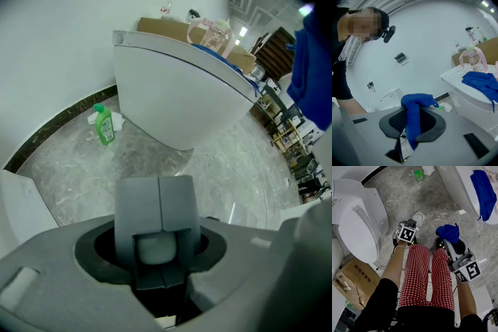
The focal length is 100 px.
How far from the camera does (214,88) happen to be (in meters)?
0.253

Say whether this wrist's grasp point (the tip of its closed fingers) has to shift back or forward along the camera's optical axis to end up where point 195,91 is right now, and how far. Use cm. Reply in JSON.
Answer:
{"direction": "forward", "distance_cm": 17.4}

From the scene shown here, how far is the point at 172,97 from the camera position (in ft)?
1.116

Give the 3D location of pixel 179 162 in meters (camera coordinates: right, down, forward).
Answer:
(0.083, -0.021, 0.580)

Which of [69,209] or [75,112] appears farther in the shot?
[75,112]

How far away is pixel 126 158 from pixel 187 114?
361 millimetres

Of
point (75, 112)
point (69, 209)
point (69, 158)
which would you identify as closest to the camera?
point (69, 209)

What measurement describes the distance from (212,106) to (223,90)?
6.5cm

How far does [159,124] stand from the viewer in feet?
1.605

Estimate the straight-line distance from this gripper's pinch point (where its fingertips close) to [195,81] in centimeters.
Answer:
37.3

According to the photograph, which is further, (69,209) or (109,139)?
(109,139)

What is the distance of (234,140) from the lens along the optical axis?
934 mm

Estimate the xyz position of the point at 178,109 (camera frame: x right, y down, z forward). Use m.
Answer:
(0.057, -0.232, 0.371)

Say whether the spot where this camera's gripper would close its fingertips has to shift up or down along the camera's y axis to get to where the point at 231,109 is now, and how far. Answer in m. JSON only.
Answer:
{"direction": "up", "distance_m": 0.250}

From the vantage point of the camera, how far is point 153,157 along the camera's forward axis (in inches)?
21.15

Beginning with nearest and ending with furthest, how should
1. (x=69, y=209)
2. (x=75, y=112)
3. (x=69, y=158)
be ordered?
(x=69, y=209) < (x=69, y=158) < (x=75, y=112)

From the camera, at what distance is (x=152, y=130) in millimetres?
543

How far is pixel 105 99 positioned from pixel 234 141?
4.191ft

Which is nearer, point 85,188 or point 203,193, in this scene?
point 85,188

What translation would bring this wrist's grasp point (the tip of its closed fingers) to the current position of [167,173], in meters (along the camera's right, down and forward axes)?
(0.018, -0.008, 0.411)

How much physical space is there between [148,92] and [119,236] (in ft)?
1.605

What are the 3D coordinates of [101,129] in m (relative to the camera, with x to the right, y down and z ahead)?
(-0.286, -0.167, 0.366)

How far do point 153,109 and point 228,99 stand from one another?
31.7 centimetres

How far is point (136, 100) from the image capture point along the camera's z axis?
43.6cm

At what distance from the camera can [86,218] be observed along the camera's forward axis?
30.7 cm

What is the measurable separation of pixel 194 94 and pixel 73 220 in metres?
0.698

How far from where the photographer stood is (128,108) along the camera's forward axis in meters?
0.511
